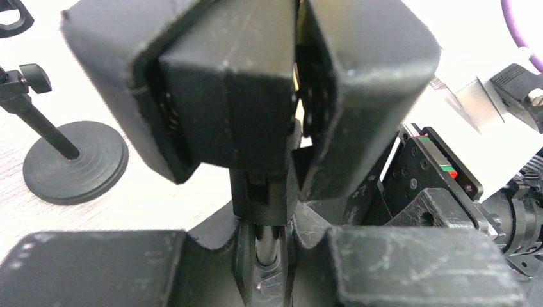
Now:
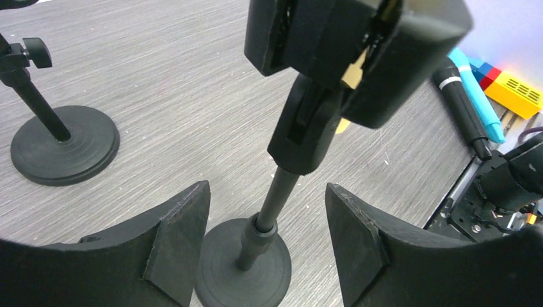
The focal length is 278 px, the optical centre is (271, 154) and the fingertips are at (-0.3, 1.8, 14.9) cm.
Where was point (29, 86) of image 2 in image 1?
[31, 111]
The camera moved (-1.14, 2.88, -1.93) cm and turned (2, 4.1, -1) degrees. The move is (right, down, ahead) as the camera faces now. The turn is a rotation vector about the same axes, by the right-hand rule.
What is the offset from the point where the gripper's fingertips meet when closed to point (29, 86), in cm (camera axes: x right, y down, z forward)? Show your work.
In image 1: (31, 111)
Lens distortion: small
Corrected for the turn = (31, 111) rotated by (-2, -4.1, 1) degrees = (-4, 114)
Shift in x = -4 − 29 = -33 px
Pixels from centre = -4 − 271 = -275 px
Depth = (focal length × move right − pixels from centre × move ahead) ÷ shift = (278 × (-1.14) − (-275) × (-1.93)) ÷ (-33) = (-316.92 − 530.75) ÷ (-33) = -847.67 ÷ (-33) = 25.7 cm
Right of the camera ≈ -22.8 cm
Down from the camera ≈ -6.4 cm
Offset = (right, down, depth) − fingertips = (-22.8, -6.4, 25.7) − (-0.3, 1.8, 14.9) = (-22.5, -8.2, 10.8) cm
Between the fingers? no
